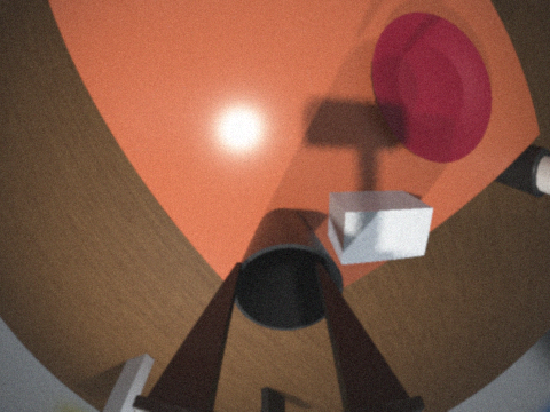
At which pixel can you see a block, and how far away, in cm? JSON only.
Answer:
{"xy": [377, 226], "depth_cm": 20.3}

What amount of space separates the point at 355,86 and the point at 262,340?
1438 mm

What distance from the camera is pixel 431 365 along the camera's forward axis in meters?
1.513

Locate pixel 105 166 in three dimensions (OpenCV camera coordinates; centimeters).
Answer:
(-82.3, -19.1, 97.8)

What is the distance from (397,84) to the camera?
21.8 centimetres

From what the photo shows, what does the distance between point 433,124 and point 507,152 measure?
164mm

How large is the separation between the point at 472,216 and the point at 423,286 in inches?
19.87

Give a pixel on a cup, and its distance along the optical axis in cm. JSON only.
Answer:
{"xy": [284, 274], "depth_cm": 24.8}

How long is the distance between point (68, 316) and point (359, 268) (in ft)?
7.329

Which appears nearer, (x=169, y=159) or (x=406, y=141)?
(x=406, y=141)

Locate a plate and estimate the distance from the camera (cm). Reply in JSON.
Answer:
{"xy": [432, 87], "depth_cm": 21.7}

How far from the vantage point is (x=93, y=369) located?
5.177 feet

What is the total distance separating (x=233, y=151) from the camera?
0.248m

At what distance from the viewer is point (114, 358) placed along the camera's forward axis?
1.465 m

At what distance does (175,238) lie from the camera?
1.092m

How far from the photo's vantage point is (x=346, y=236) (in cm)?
20.6

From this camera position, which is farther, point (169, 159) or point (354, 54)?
point (169, 159)

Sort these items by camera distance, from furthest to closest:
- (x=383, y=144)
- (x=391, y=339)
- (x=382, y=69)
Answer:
(x=391, y=339), (x=383, y=144), (x=382, y=69)

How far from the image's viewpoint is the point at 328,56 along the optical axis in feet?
0.708

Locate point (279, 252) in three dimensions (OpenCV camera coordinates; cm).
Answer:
(0.5, 5.4, 28.0)
